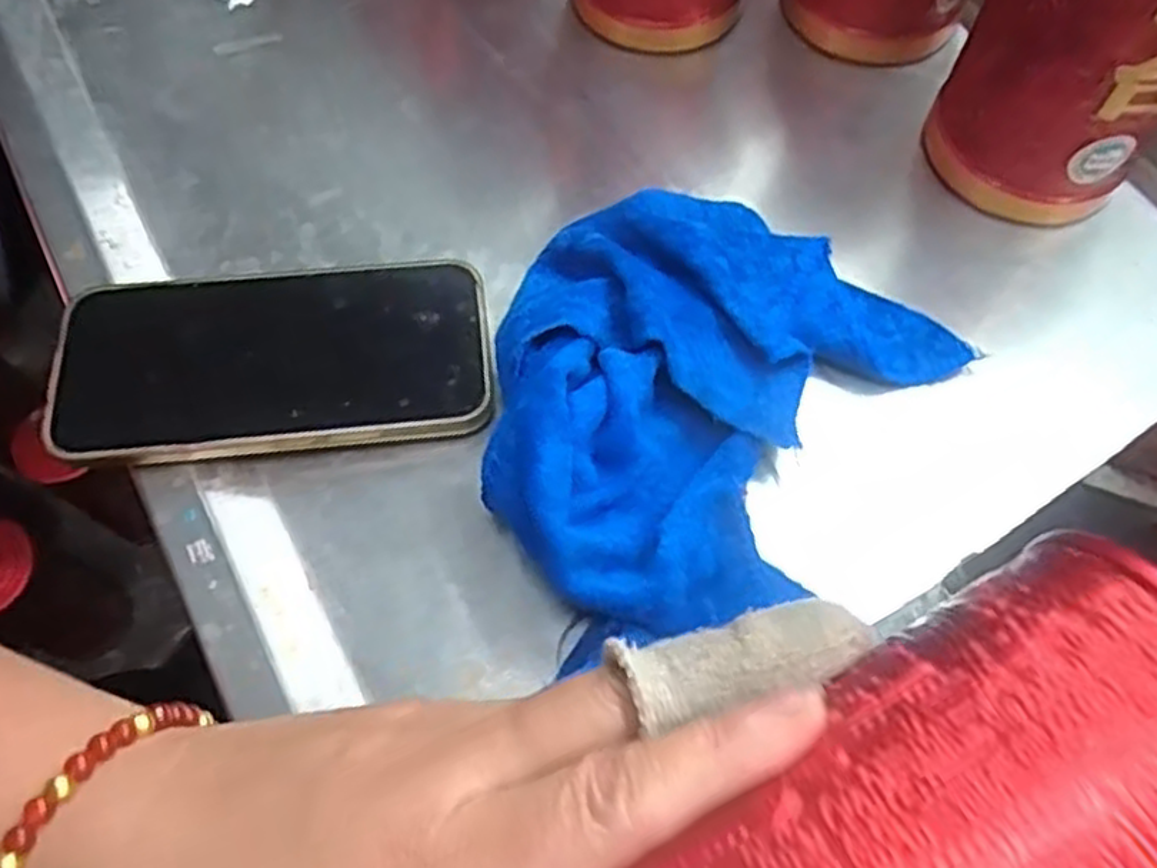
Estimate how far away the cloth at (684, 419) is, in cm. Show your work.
Opposite edges: (840, 278), (559, 674)
Actual size parallel to the image plane ≈ 17.4 cm
Size in pixels = √((840 - 559)² + (674 - 278)²) = 486 px
Focal length ≈ 910 px
Depth = focal length · actual size / size in pixels = 910 · 17.4 / 486 = 32.6 cm
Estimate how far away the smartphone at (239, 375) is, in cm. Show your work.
Opposite edges: (48, 381), (490, 346)
Actual size parallel to the image plane ≈ 16.9 cm
Size in pixels = √((490 - 48)² + (381 - 346)²) = 443 px
Depth = focal length · actual size / size in pixels = 910 · 16.9 / 443 = 34.7 cm
